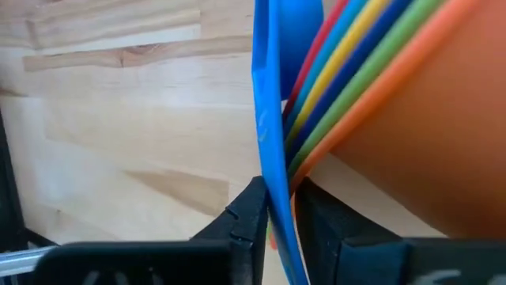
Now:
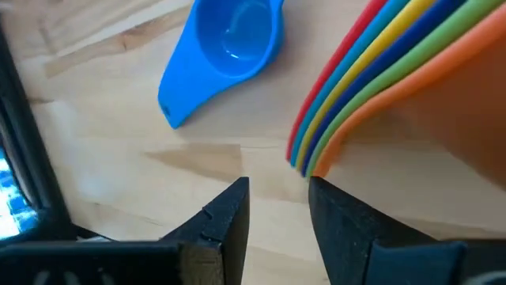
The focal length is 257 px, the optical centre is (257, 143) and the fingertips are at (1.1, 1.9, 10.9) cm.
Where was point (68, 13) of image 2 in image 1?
[63, 14]
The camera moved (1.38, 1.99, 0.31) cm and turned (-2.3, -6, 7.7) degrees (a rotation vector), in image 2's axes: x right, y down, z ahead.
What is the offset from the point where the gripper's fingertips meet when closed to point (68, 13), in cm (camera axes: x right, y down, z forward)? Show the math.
In image 1: (63, 14)
Lens distortion: small
With the camera's turn undone = (63, 14) rotated by (2.3, 6, -7.7) degrees = (84, 35)
Disparity in y = 35 - 13 = 22 px
Pixels from centre = 35 - 143 = -108 px
Depth = (focal length * move down - pixels from centre * move ahead) / disparity = (257 * 1.99 - (-108) * 0.31) / 22 = (511.43 - (-33.48)) / 22 = 544.91 / 22 = 24.8 cm
Right of the camera: about -18.6 cm
Down from the camera: about -12.8 cm
From the fingertips = (right, down, depth) - fingertips = (-18.6, -12.8, 24.8) - (1.1, 1.9, 10.9) = (-19.7, -14.7, 13.9) cm
Between the fingers? no
